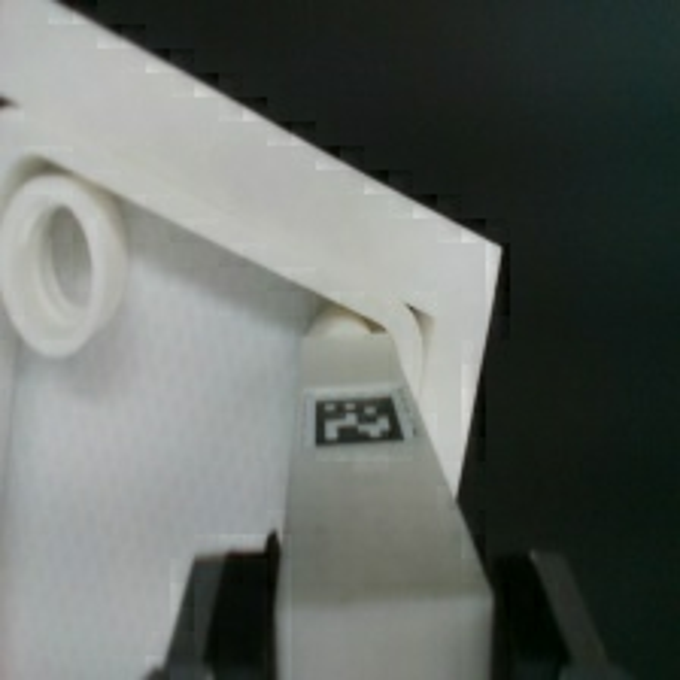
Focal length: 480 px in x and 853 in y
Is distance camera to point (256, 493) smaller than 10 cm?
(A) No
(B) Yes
A
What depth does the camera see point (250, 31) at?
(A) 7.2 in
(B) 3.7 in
A
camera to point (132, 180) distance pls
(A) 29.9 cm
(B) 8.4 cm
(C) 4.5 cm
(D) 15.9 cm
D
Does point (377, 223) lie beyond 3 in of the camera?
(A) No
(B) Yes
B
